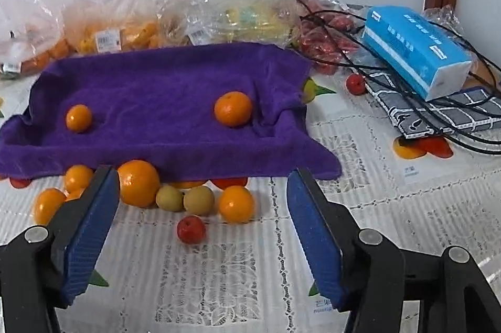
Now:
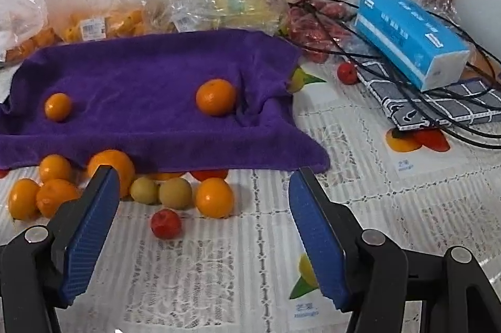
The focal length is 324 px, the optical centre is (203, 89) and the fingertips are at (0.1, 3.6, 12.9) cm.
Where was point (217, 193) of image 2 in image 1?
[239, 200]
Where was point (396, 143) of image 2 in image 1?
[403, 151]
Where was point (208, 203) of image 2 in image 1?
[231, 209]
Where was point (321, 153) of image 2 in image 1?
[333, 161]
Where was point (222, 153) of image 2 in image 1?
[241, 162]
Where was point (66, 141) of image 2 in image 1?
[89, 152]
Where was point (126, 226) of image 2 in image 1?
[152, 232]
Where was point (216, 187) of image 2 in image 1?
[239, 194]
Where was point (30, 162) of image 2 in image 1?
[53, 172]
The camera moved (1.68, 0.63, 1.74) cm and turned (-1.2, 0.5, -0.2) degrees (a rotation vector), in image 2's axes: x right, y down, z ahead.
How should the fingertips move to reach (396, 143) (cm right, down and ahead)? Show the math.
Same point in image 1: (403, 151)
Lens distortion: too large to triangulate
Depth by eye ≈ 28.2 cm
Right of the camera ≈ 19.5 cm
Down from the camera ≈ 5.4 cm
From the fingertips = (right, down, depth) - fingertips = (19.5, 5.4, 28.2) - (0.1, 3.6, 12.9) = (19.4, 1.8, 15.3) cm
Is that point where the fingertips would close? no
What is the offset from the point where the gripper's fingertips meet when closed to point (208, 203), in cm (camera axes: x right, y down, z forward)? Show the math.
Same point in image 1: (231, 209)
Lens distortion: small
Without the rotation = (231, 209) rotated by (1.2, -0.5, 0.2) degrees = (228, 201)
Shift in x = 228 - 208 = 20 px
Pixels from centre = 228 - 203 = 25 px
Depth = (focal length × move right - pixels from centre × move ahead) / shift = (324 × 1.68 - 25 × 1.74) / 20 = (544.32 - 43.5) / 20 = 500.82 / 20 = 25.0 cm
Right of the camera ≈ 0.4 cm
Down from the camera ≈ 9.2 cm
From the fingertips = (right, down, depth) - fingertips = (0.4, 9.2, 25.0) - (0.1, 3.6, 12.9) = (0.3, 5.6, 12.1) cm
Is that point where the fingertips would close? no
